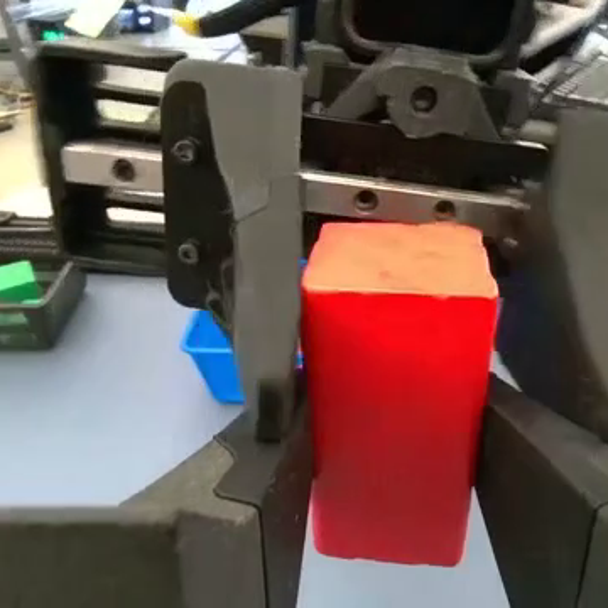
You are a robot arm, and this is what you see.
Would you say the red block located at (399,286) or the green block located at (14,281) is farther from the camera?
green block
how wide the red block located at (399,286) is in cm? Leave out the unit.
2.8
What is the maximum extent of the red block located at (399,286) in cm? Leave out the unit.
6.5
